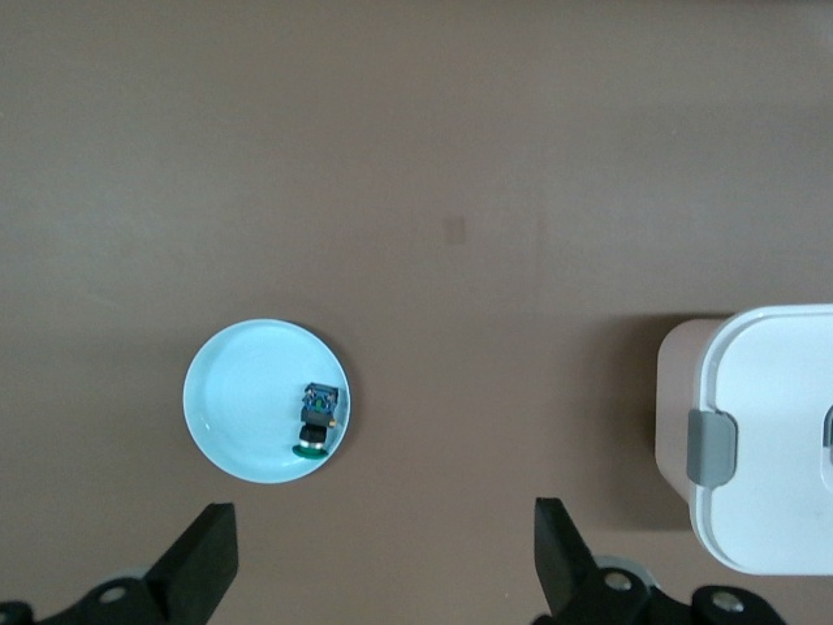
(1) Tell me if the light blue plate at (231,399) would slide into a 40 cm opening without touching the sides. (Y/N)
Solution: Y
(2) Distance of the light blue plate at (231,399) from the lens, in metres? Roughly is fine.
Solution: It's about 0.57 m away.
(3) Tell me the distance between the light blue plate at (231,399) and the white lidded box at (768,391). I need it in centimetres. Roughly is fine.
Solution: Roughly 53 cm in a straight line.
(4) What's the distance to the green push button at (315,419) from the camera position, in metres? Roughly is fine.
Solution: I'd say 0.54 m.
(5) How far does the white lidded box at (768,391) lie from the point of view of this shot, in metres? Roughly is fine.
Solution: The white lidded box at (768,391) sits about 0.42 m away.
